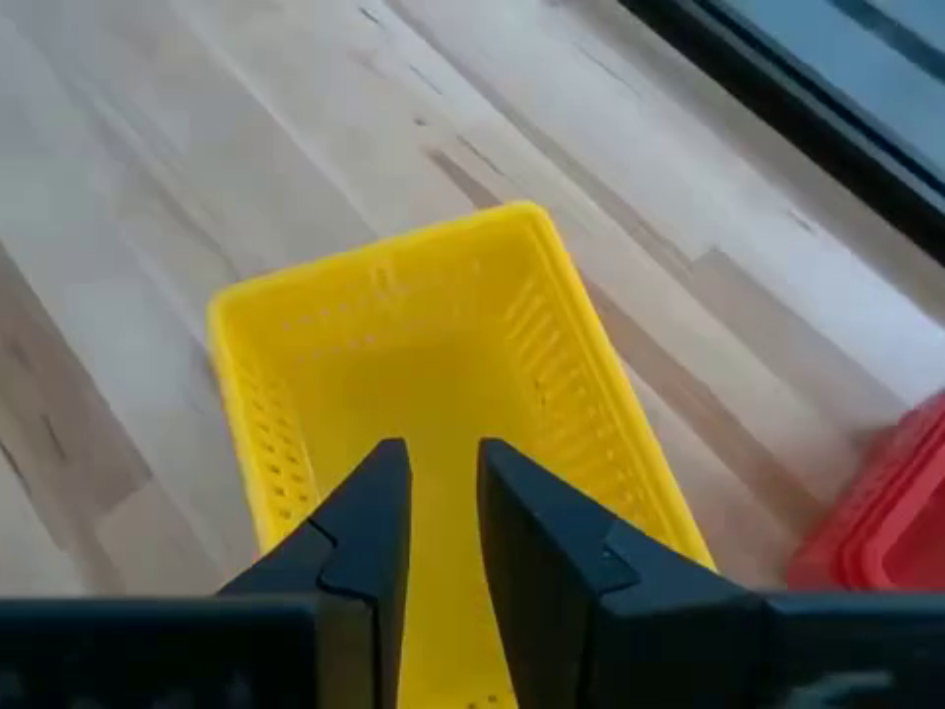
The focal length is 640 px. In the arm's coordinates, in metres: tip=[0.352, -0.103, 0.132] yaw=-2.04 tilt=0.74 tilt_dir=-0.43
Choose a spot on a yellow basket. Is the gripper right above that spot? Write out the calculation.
Yellow basket: at (424, 341)
Going straight down, the gripper lands at: (431, 546)
Gap right in the image ≈ -0.001 m
Gap up in the image ≈ 0.077 m
Image right, in the arm's axes = (cos(yaw), sin(yaw)) = (cos(-2.04), sin(-2.04)) = (-0.452, -0.892)
Image up, in the arm's axes = (-sin(yaw), cos(yaw)) = (0.892, -0.452)
Move = gap right × image right + gap up × image up = -0.001 × (-0.452, -0.892) + 0.077 × (0.892, -0.452) = (0.069, -0.034) m
Goal = tip + move = (0.352, -0.103) + (0.069, -0.034) = (0.421, -0.137) m
Length of the move = √(0.069² + (-0.034)²) = 0.077 m
Lined up (within 0.02 m)? 0.077 ≥ 0.02, so no
